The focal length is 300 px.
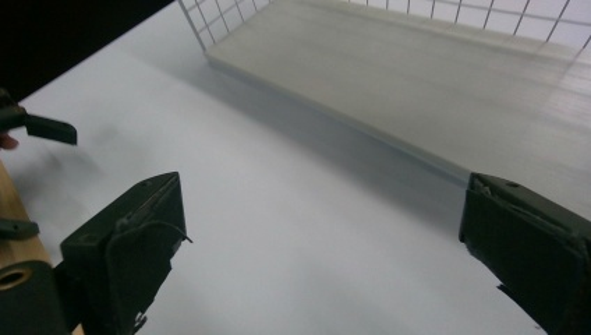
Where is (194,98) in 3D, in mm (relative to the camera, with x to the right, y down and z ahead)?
(-112, -76, 336)

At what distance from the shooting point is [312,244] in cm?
21.4

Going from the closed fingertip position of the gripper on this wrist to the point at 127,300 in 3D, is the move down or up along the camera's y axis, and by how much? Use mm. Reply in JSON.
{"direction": "down", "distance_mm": 22}

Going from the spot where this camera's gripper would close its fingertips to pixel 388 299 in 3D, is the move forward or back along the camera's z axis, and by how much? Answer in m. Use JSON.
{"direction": "forward", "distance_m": 0.072}

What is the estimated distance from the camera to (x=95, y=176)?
301 mm

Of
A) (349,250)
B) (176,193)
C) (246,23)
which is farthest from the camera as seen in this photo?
(246,23)

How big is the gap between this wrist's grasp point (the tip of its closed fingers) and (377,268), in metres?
0.112

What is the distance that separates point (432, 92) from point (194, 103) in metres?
0.238

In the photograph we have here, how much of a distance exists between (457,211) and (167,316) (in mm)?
212

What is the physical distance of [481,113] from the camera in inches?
8.90

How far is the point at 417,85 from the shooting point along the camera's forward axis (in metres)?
0.256

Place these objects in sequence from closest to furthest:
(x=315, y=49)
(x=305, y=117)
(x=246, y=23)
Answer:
(x=305, y=117) → (x=315, y=49) → (x=246, y=23)

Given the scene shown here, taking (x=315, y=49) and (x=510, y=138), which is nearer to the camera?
(x=510, y=138)

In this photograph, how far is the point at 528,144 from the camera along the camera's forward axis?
0.204 meters

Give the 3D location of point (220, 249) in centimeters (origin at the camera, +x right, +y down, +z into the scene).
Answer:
(-5.6, 6.2, 22.8)

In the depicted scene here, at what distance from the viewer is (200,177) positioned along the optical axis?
271 millimetres

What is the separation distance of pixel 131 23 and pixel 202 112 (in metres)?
0.320

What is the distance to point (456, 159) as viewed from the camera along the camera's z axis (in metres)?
0.208

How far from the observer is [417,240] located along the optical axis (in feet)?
0.656

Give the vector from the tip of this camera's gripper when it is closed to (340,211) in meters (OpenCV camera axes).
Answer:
(0.025, 0.026, 0.111)

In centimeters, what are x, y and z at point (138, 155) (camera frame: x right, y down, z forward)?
(-15.7, -1.2, 30.4)

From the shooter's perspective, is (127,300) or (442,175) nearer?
(127,300)

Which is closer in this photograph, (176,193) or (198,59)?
(176,193)

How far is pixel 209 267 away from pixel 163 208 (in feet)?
0.524

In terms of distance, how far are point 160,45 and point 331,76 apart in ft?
0.892

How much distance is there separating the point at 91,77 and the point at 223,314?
384mm

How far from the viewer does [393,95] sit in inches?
10.07
